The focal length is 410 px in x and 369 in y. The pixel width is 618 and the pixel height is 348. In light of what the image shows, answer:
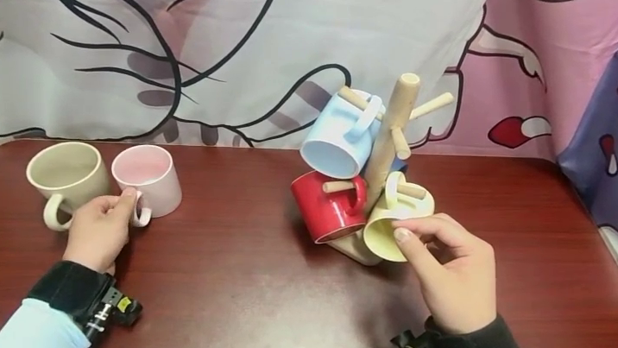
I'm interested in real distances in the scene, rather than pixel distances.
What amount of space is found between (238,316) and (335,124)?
30.2 centimetres

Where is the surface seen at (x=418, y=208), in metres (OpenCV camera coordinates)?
(0.142, 0.049, 0.534)

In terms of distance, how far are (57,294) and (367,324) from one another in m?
0.365

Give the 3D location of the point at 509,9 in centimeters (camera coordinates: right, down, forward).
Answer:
(26.6, -24.1, 55.1)

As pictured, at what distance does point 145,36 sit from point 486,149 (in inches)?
23.70

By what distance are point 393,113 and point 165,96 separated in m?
0.379

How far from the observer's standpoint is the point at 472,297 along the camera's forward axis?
0.366m

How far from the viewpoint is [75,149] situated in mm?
553

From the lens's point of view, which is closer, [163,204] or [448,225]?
[448,225]

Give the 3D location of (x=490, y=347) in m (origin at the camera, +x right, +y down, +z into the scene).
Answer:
(0.157, 0.166, 0.355)

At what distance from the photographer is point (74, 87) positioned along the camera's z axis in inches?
24.27

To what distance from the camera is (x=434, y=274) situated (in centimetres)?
37.0

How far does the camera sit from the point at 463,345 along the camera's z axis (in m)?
0.355

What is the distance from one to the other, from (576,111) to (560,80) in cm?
7.8

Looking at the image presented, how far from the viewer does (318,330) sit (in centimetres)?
52.9

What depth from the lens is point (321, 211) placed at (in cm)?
55.1

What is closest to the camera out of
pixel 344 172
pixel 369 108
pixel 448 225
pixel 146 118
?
pixel 448 225

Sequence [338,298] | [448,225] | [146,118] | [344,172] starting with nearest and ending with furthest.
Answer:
[448,225] → [344,172] → [338,298] → [146,118]

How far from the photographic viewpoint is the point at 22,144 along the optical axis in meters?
0.696

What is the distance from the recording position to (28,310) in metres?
0.402

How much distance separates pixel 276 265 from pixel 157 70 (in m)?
0.354

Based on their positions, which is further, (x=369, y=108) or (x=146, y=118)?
(x=146, y=118)

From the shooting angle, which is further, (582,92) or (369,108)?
(582,92)
